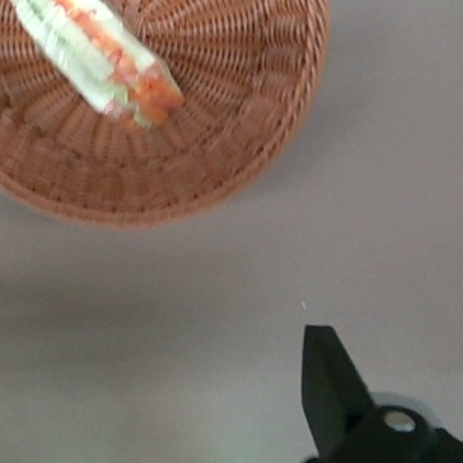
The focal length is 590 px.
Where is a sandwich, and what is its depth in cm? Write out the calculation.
Location: (96, 40)
Endpoints: (62, 74), (119, 18)
Size in the image = √((119 − 62)² + (74 − 18)²) = 80 px
Actual size ≈ 4.9 cm
Depth = focal length × actual size / size in the image = 590 × 4.9 / 80 = 36.1 cm
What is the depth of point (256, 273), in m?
0.534
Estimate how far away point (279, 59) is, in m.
0.441
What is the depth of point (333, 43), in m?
0.465
